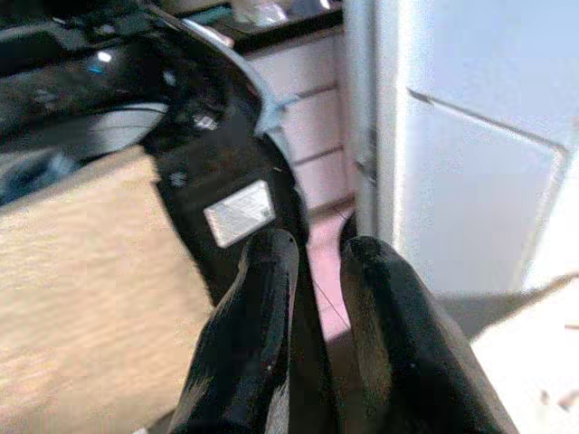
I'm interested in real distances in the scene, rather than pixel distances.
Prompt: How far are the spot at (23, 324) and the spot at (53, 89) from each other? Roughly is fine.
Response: 37cm

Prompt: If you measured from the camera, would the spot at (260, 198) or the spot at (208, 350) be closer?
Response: the spot at (208, 350)

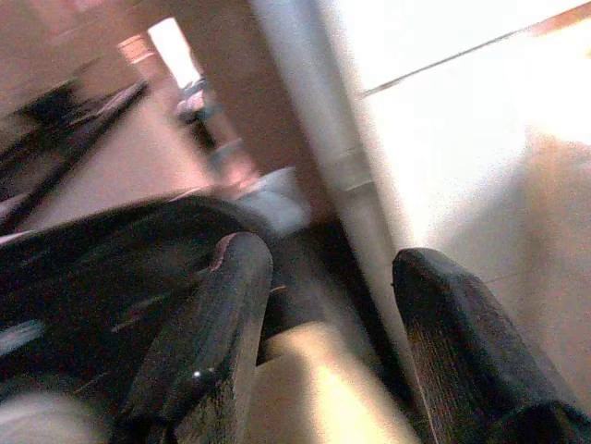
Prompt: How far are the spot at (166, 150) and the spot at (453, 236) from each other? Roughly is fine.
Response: 76cm

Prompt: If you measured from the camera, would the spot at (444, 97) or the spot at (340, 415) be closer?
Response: the spot at (340, 415)

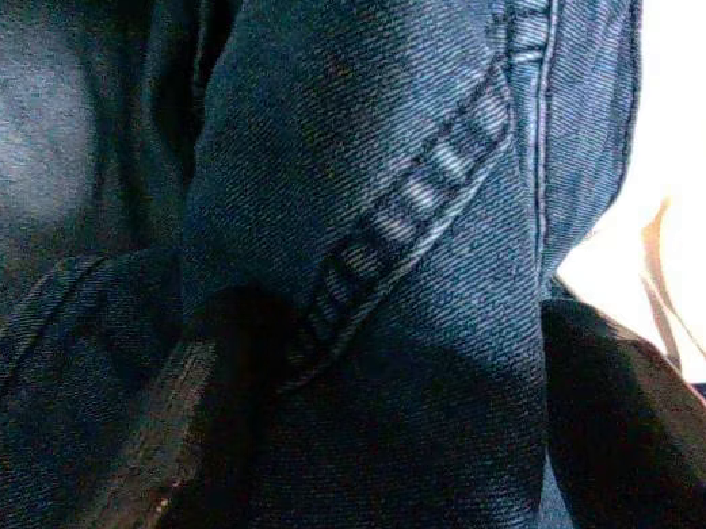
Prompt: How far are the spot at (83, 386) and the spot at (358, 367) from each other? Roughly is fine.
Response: 6cm

